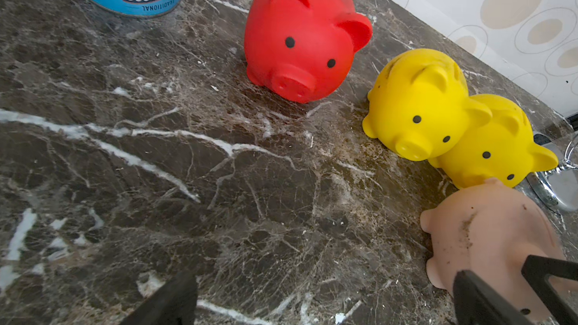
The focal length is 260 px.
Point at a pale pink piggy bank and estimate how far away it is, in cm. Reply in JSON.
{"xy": [488, 226], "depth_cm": 22.7}
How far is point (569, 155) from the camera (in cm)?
45.4
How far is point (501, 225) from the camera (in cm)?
22.5
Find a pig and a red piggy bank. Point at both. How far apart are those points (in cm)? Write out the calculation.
Pig: at (423, 111), depth ~ 24.2 cm
Red piggy bank: at (306, 32), depth ~ 19.6 cm
Gap in the image plane ~ 11.7 cm
Depth gap = 24.2 - 19.6 = 4.6 cm
Total distance = sqrt(gap in the image plane**2 + depth gap**2) = sqrt(11.7**2 + 4.6**2) = 12.6 cm
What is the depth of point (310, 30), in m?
0.20
